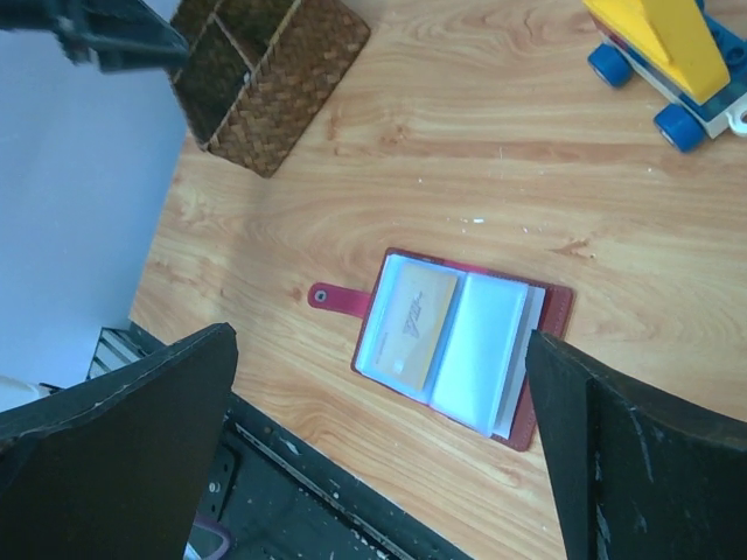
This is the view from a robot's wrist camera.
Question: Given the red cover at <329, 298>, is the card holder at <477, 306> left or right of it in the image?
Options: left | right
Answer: right

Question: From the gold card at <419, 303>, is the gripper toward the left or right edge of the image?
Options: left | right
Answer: left

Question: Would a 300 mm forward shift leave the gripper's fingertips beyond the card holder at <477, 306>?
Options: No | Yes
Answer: Yes

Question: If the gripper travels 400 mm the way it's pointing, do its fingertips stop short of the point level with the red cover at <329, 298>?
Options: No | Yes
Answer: No

